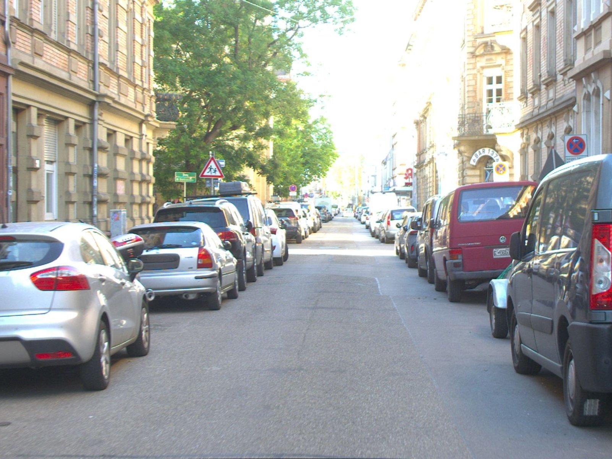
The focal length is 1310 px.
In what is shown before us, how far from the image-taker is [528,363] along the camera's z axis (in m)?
12.2

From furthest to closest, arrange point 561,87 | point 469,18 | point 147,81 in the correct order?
point 469,18 > point 147,81 > point 561,87

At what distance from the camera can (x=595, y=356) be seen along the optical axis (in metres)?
8.70

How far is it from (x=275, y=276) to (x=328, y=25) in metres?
24.6

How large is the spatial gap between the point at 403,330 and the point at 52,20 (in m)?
14.7

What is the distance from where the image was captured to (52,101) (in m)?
27.4

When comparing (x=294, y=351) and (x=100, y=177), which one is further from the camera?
(x=100, y=177)

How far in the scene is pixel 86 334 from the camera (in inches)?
422

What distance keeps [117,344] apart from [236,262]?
31.3 ft

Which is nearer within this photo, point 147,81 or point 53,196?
point 53,196

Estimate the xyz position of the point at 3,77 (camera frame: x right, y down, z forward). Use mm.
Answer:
(-5428, -2706, 23413)

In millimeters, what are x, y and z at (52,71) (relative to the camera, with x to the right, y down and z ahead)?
(-5140, -3189, 26551)

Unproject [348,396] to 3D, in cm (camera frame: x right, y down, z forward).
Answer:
(35, 136, 1082)

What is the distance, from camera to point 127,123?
3595 centimetres

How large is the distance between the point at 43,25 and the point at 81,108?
4071 mm

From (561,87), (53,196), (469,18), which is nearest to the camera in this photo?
(53,196)

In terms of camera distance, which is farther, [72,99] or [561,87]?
[561,87]

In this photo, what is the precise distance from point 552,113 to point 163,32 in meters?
13.5

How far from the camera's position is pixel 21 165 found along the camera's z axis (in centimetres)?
2468

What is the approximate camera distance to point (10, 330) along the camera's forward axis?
34.5 ft

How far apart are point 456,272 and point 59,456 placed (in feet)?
48.5

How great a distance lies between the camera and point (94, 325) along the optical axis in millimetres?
10751

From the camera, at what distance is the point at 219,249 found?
64.6 ft
